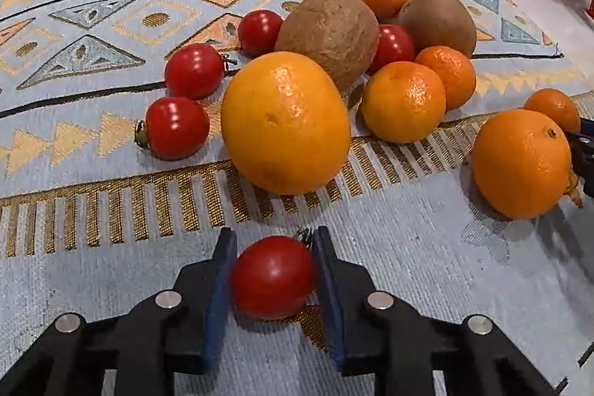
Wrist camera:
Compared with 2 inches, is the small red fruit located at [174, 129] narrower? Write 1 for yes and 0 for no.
1

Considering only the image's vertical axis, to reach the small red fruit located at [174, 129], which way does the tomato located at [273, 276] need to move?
Up.

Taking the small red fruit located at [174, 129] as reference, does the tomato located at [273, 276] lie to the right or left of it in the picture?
Right.

